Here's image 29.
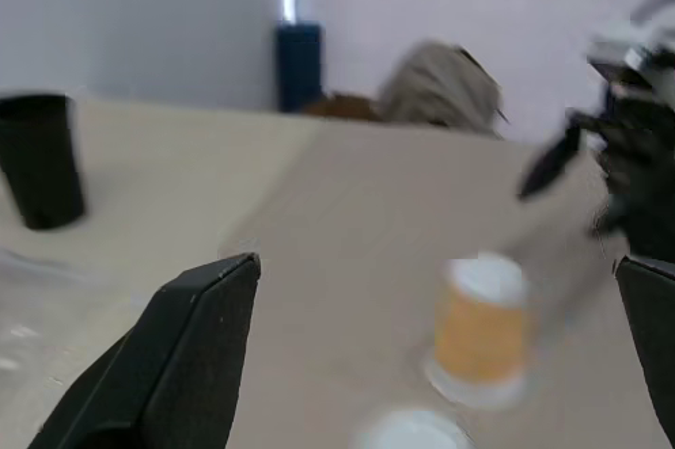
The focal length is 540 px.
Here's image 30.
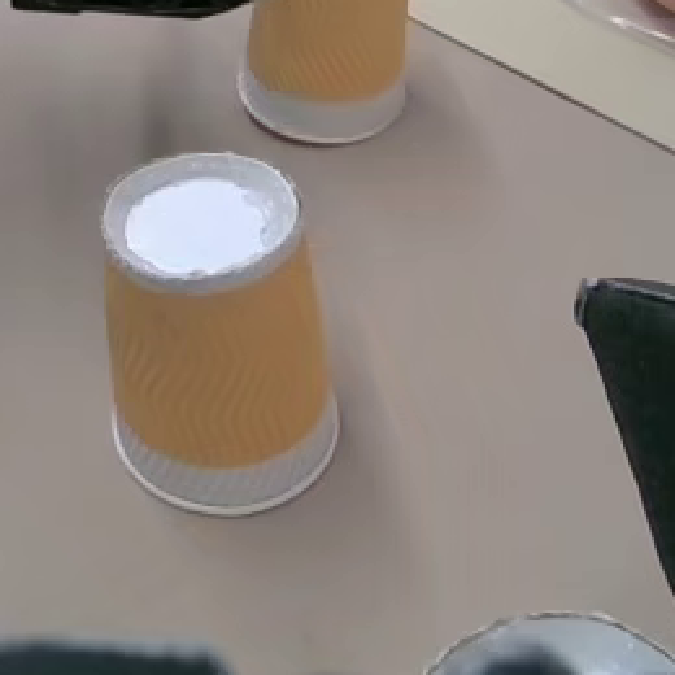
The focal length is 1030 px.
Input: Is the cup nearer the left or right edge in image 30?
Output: Left
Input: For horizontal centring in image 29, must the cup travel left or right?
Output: Left
